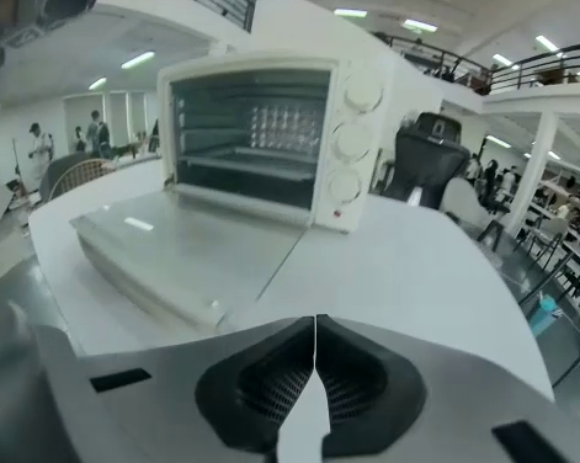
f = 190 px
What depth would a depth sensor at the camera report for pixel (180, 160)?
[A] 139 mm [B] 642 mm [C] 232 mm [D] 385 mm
[D]
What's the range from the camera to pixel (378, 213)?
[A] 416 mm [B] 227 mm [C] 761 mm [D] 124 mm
[A]
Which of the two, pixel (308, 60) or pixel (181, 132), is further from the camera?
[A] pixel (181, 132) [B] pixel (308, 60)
[A]
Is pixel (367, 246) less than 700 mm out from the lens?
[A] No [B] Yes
[B]
